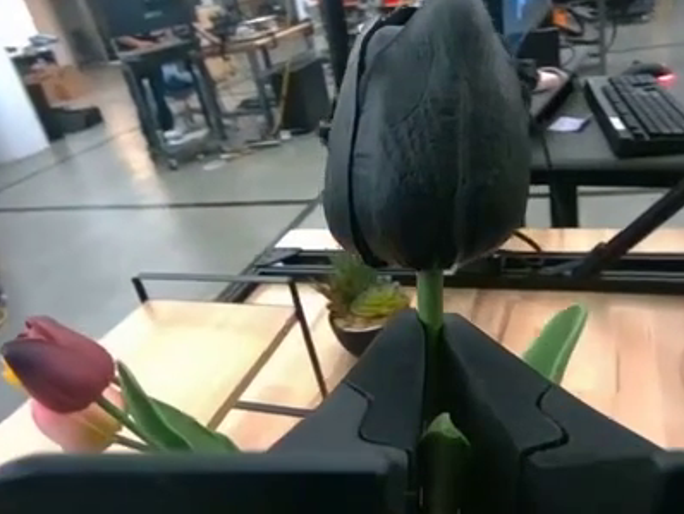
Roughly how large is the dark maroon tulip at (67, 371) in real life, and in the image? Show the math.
Actual size ~ 4.2 cm
Endpoints: (25, 330), (95, 399)
Size in the image = sqrt((95 - 25)**2 + (399 - 330)**2) = 98 px
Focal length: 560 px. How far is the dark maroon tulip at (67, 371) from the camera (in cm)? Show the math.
Distance from the camera = focal length * actual size / size in the image = 560 * 4.2 / 98 = 24.0 cm
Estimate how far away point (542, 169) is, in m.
1.02
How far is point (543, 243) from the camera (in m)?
0.86
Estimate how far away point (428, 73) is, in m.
0.09
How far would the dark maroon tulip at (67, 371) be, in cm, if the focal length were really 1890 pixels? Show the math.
Distance from the camera = focal length * actual size / size in the image = 1890 * 4.2 / 98 = 81.0 cm
